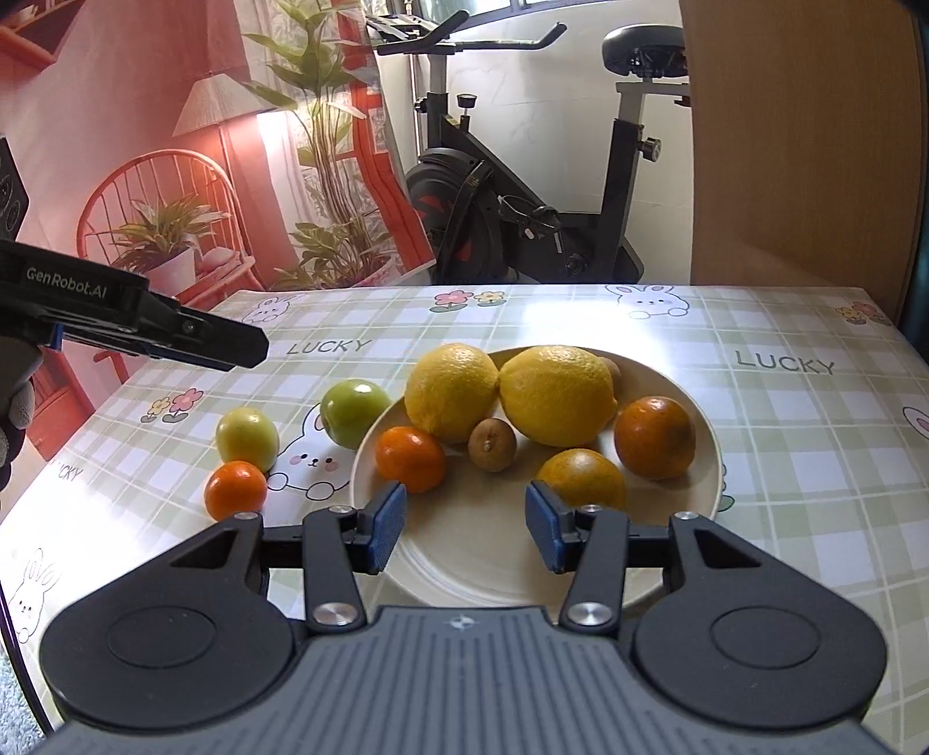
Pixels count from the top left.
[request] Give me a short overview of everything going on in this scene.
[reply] A round, pale dish holding yellow, orange and brown fruits sits on a covered table, with a few more fruits lying to its left. Dark gripper jaws reach in from the bottom, and part of another gripper shows at the left edge. Behind the table are an exercise bike, a brown panel and a reddish picture of a room with a chair, a lamp and plants.
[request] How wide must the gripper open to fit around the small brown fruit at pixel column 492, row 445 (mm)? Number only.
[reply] 25
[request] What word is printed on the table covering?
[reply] LUCKY
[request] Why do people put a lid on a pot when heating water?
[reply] A lid keeps the heat in so the water boils faster.
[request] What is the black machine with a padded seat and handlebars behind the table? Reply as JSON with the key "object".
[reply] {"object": "exercise bike"}
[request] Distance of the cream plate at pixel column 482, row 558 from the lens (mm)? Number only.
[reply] 192
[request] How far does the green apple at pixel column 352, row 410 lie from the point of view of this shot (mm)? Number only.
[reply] 253
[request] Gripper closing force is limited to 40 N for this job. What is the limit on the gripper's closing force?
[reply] The closing force is limited to 40 N.
